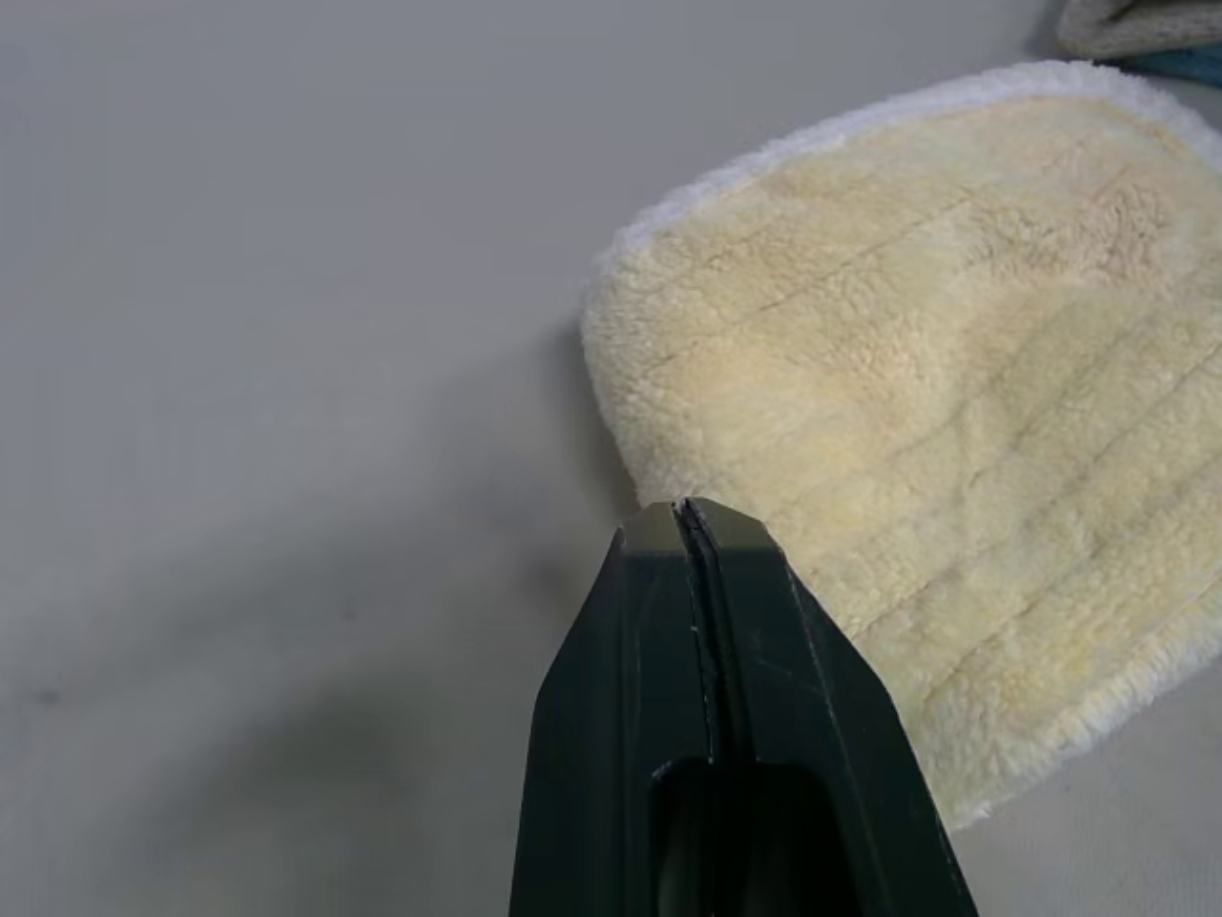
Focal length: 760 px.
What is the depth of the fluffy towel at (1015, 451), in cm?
12.2
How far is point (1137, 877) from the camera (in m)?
0.105
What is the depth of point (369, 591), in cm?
14.1
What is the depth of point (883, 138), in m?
0.138
